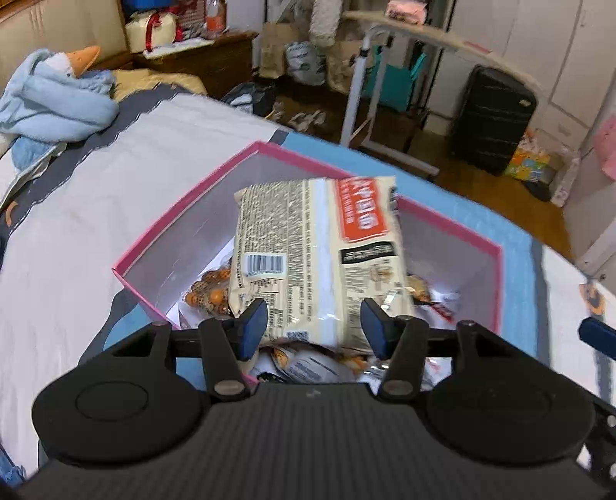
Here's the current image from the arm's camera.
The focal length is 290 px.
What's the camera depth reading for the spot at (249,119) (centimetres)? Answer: The camera is 56 cm from the spot at (249,119).
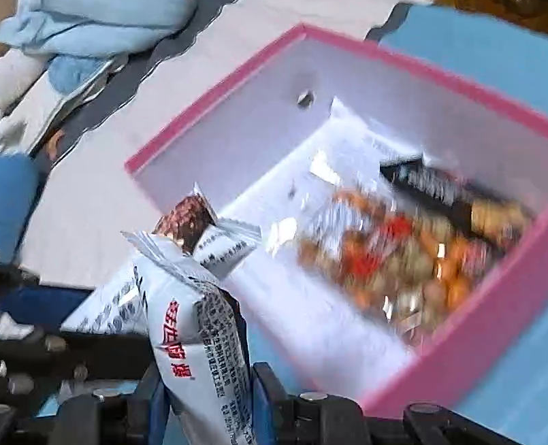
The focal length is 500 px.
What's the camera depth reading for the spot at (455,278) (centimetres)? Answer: The camera is 32 cm from the spot at (455,278).
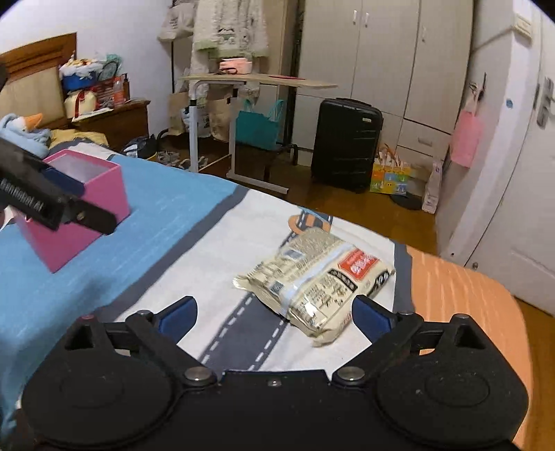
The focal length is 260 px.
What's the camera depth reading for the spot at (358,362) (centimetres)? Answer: The camera is 6 cm from the spot at (358,362).
